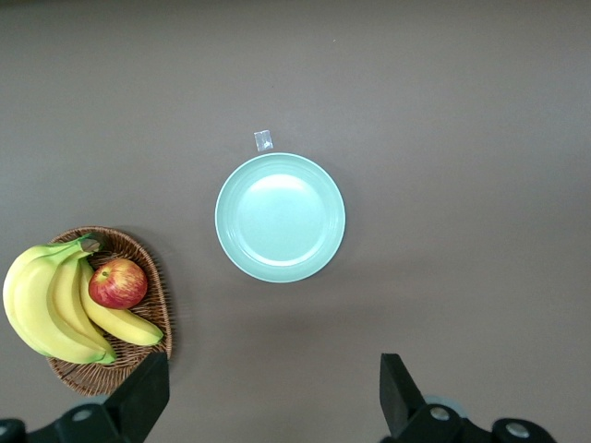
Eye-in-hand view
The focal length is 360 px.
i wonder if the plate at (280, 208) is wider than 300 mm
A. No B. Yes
A
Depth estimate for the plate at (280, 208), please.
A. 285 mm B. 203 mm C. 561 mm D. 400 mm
C
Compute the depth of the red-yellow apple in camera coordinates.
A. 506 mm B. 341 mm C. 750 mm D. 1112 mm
A
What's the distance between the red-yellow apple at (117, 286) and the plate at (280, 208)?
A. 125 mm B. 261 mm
B
